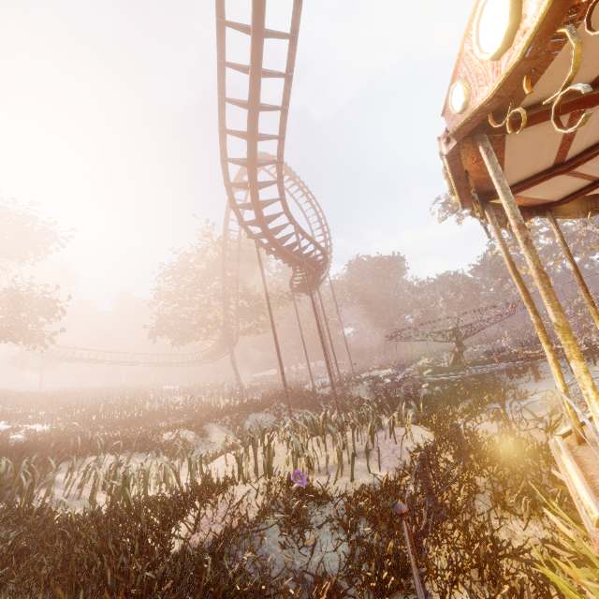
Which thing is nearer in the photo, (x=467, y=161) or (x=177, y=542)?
(x=467, y=161)

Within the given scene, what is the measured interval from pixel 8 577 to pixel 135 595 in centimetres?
320

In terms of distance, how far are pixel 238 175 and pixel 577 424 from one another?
88.4ft

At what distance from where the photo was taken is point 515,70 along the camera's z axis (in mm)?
2002

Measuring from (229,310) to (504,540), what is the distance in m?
27.6

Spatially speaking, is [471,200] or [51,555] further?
[51,555]

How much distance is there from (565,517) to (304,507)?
4.10 metres

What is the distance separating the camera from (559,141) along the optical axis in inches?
130

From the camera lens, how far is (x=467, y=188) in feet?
11.5

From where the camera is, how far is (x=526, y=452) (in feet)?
21.3

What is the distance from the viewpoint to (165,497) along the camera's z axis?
6344mm

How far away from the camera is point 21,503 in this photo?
742cm

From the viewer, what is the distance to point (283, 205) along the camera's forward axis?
13.0 m

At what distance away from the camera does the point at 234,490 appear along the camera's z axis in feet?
21.4

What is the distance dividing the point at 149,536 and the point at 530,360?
23472 millimetres

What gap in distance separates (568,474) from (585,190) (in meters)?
4.26

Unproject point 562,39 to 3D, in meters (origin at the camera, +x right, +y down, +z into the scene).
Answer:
(1.87, -1.84, 2.12)

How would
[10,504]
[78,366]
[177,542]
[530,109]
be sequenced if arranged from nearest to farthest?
[530,109] → [177,542] → [10,504] → [78,366]

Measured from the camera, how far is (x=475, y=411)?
11117 mm

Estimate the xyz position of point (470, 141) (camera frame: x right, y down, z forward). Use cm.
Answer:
(182, -168, 318)

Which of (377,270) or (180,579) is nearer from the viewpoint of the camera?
(180,579)

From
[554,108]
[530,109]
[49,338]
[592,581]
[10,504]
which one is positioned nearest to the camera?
[554,108]

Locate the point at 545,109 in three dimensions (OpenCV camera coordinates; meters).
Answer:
(2.17, -1.68, 2.65)
